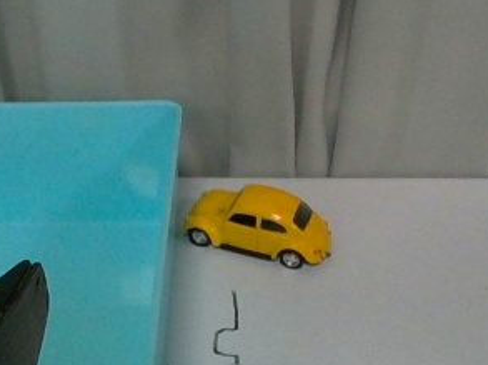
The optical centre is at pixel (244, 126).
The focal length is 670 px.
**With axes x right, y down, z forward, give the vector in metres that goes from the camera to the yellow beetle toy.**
[0.011, 0.071, 0.461]

